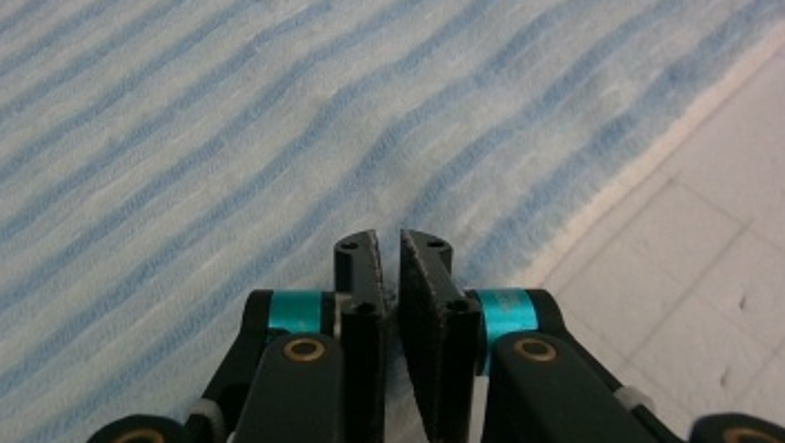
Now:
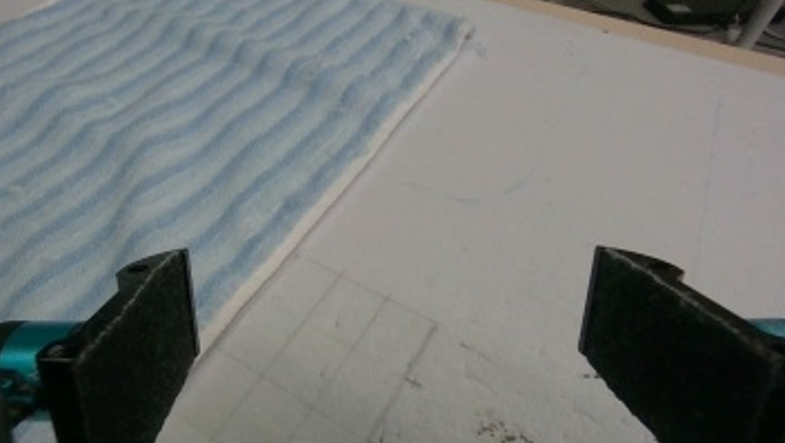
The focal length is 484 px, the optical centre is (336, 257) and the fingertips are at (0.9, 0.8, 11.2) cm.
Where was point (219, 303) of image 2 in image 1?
[572, 206]
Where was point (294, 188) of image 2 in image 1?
[682, 49]
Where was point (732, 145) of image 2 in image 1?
out of view
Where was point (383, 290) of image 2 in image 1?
out of view
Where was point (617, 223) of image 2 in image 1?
out of view
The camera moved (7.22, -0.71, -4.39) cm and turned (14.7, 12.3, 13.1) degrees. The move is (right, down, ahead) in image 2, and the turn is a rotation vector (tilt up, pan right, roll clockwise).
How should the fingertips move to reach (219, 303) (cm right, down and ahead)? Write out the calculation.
In image 1: (572, 206)
Lens distortion: small
Corrected for the turn = (572, 206) rotated by (-14.7, -12.3, -13.1) degrees = (451, 292)
Disparity in x = 451 - 219 = 232 px
Pixels from centre = 451 - 336 = 115 px
Depth = (focal length × move right - pixels from centre × move ahead) / disparity = (484 × 7.22 - 115 × (-4.39)) / 232 = (3494.48 - (-504.85)) / 232 = 3999.33 / 232 = 17.2 cm
Right of the camera = (x - centre x) × depth / focal length = (219 - 336) × 17.2 / 484 = -4.2 cm
Down from the camera = (y - centre y) × depth / focal length = (303 - 257) × 17.2 / 484 = 1.6 cm
From the fingertips = (right, down, depth) - fingertips = (-4.2, 1.6, 17.2) - (0.9, 0.8, 11.2) = (-5.1, 0.8, 6.0) cm
Would the fingertips close on that exact spot? no
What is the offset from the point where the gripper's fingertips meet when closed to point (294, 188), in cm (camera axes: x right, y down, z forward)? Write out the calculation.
In image 1: (682, 49)
Lens distortion: small
Corrected for the turn = (682, 49) rotated by (-14.7, -12.3, -13.1) degrees = (493, 149)
Disparity in x = 493 - 294 = 199 px
Pixels from centre = 493 - 336 = 157 px
Depth = (focal length × move right - pixels from centre × move ahead) / disparity = (484 × 7.22 - 157 × (-4.39)) / 199 = (3494.48 - (-689.23)) / 199 = 4183.71 / 199 = 21.0 cm
Right of the camera = (x - centre x) × depth / focal length = (294 - 336) × 21.0 / 484 = -1.8 cm
Down from the camera = (y - centre y) × depth / focal length = (188 - 257) × 21.0 / 484 = -3.0 cm
From the fingertips = (right, down, depth) - fingertips = (-1.8, -3.0, 21.0) - (0.9, 0.8, 11.2) = (-2.7, -3.8, 9.8) cm
Would the fingertips close on that exact spot? no
